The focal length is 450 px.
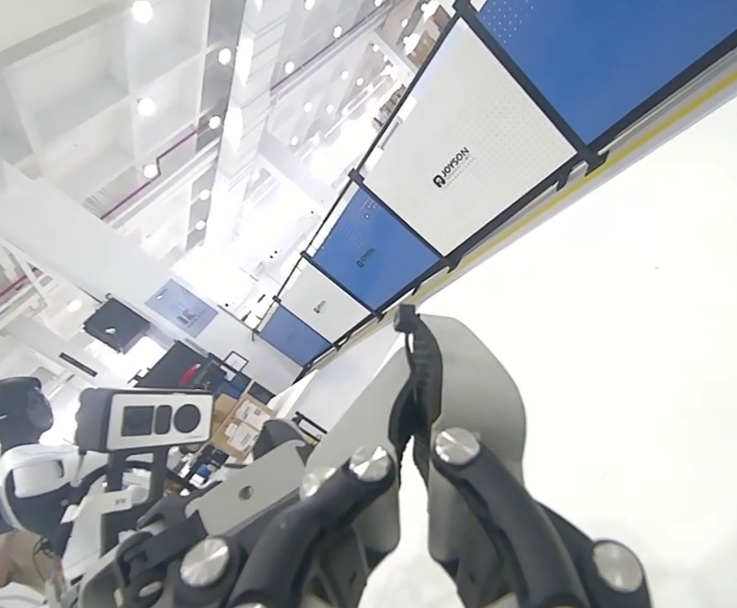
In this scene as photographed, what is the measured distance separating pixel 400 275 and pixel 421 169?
1093 millimetres

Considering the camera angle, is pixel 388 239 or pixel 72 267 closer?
pixel 388 239

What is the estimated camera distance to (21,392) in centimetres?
163.2

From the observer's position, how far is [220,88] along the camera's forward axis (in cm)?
707.9

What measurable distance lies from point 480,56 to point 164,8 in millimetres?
5569

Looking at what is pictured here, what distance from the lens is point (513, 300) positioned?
477 millimetres

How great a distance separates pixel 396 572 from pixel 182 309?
6.060 metres

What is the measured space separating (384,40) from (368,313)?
16.363 feet

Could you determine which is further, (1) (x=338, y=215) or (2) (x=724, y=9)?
(1) (x=338, y=215)

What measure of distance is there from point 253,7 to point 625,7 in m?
6.308

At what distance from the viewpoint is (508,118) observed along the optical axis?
2.447 meters

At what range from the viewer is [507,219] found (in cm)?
292.8

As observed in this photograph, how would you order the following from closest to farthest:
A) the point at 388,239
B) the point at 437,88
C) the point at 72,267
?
the point at 437,88 < the point at 388,239 < the point at 72,267

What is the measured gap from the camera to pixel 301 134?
23.126 feet

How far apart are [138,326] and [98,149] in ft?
8.406

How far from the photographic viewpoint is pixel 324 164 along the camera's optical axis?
704.9cm

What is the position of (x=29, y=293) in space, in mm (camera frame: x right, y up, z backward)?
(-4568, 93, -6485)

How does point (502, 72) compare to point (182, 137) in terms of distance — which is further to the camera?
point (182, 137)

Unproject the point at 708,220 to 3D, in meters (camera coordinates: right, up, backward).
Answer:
(0.256, 0.063, -0.292)

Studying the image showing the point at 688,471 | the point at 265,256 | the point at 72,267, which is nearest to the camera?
the point at 688,471

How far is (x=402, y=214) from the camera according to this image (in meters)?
3.395

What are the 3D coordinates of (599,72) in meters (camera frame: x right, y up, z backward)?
(1.150, 1.120, -2.058)

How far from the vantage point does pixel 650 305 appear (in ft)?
0.927
